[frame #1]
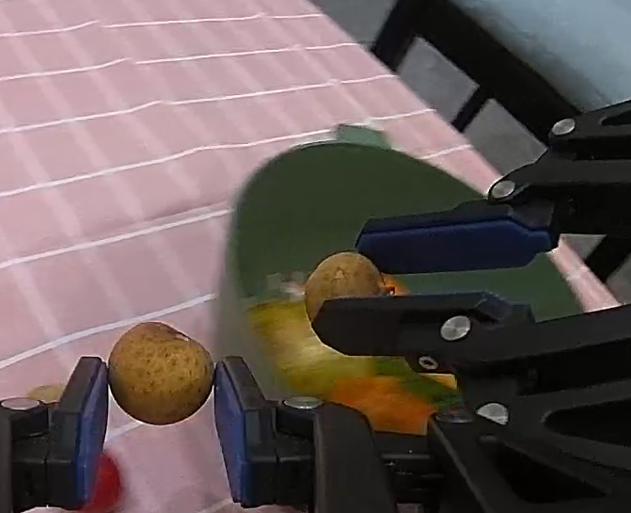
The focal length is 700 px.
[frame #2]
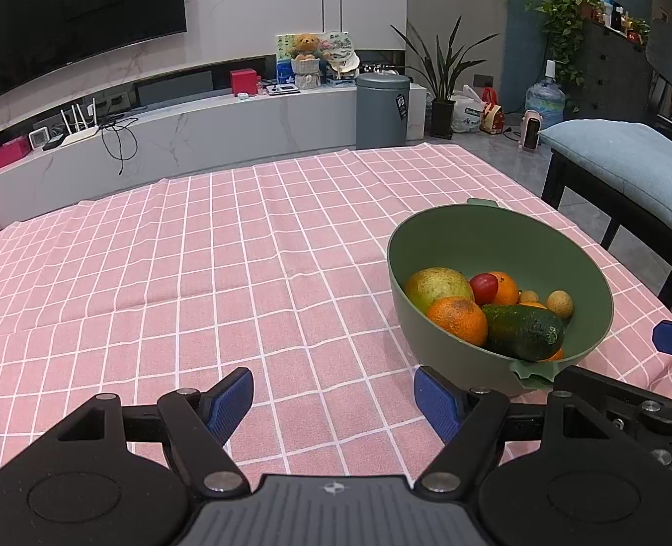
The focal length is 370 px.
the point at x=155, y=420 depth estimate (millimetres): 79
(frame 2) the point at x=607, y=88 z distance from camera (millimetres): 1810
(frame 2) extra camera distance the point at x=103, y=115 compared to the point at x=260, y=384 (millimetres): 1188
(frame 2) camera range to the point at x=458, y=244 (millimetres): 343
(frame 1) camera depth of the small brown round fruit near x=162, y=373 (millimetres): 149
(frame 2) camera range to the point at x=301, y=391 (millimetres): 268
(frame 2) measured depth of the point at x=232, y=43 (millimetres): 1516
